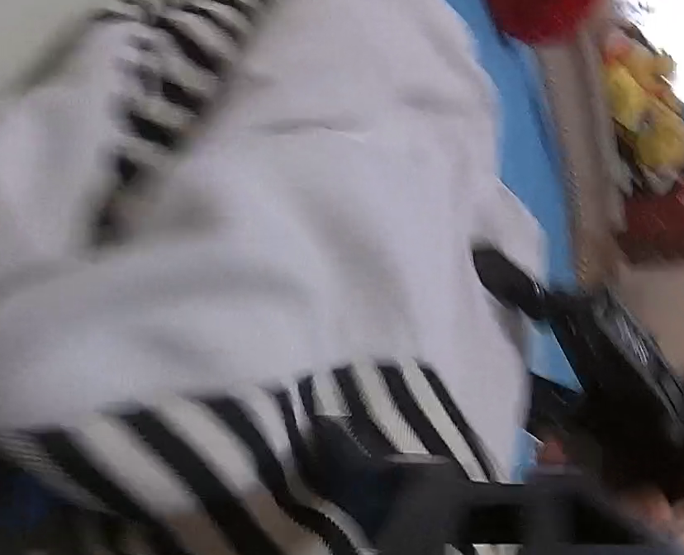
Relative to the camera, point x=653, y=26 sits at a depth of 1.98 meters.
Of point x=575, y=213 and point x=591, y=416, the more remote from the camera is point x=575, y=213.
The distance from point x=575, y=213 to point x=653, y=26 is 0.96 meters.
